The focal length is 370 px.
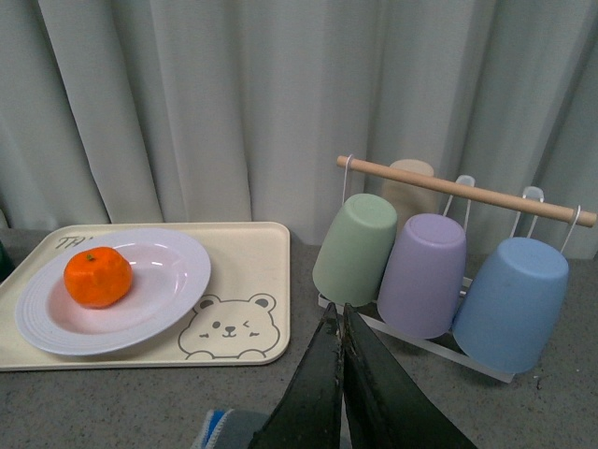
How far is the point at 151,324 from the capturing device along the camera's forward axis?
40.6cm

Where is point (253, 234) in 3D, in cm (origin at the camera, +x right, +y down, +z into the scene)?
(-7.4, 0.8, 60.2)

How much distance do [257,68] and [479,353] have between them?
40.7 centimetres

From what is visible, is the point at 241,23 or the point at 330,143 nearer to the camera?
the point at 241,23

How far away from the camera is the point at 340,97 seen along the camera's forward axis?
470 mm

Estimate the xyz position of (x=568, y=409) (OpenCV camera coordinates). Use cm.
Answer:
(26.2, 17.5, 35.9)

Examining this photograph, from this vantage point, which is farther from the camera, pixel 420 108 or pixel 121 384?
pixel 420 108

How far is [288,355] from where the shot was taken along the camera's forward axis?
1.348 feet

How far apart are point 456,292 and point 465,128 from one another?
11.35 inches

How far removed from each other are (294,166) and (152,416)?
1.140 feet

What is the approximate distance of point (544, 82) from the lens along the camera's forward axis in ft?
1.449

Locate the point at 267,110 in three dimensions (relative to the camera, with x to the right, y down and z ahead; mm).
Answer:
(-42, -158, 497)

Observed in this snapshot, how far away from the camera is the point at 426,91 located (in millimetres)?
461

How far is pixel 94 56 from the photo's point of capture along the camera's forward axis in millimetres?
439

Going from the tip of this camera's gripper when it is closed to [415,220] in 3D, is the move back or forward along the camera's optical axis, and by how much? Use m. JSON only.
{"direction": "forward", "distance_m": 0.241}

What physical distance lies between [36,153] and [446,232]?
21.78 inches

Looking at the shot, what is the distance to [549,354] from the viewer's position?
0.413m

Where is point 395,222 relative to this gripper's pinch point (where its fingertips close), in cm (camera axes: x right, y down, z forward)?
(8.3, -2.9, 25.2)

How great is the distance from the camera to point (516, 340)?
1.016 feet

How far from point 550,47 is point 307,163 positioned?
0.317 m

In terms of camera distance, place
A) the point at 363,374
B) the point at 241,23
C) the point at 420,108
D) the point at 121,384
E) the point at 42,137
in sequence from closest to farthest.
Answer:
the point at 363,374
the point at 121,384
the point at 241,23
the point at 420,108
the point at 42,137

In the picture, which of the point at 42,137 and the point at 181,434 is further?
the point at 42,137

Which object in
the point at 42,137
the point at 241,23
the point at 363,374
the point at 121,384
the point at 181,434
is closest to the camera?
the point at 363,374

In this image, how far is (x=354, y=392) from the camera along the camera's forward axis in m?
0.082

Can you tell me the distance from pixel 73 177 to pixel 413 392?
24.06 inches

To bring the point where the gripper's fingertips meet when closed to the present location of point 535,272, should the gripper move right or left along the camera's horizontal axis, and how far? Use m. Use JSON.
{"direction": "right", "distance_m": 0.173}

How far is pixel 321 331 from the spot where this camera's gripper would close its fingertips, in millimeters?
16
